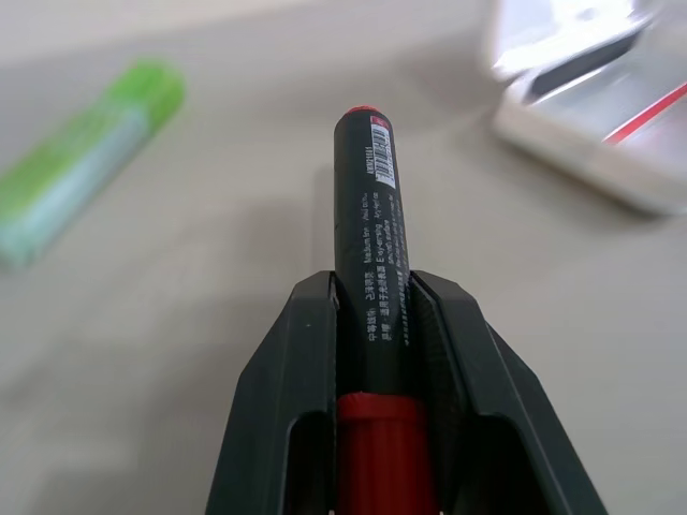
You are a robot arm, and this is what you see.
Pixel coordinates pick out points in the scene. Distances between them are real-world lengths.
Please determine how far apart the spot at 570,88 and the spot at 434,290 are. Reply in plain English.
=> 17.9 cm or so.
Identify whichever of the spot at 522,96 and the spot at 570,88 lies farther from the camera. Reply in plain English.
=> That's the spot at 570,88.
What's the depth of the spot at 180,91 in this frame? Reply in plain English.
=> Close to 19.1 cm.
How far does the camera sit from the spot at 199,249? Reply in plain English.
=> Roughly 13.1 cm from the viewpoint.
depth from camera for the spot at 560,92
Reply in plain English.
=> Roughly 20.0 cm.
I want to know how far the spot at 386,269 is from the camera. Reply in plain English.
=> Looks like 8.9 cm.
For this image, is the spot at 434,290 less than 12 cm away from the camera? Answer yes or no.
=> yes
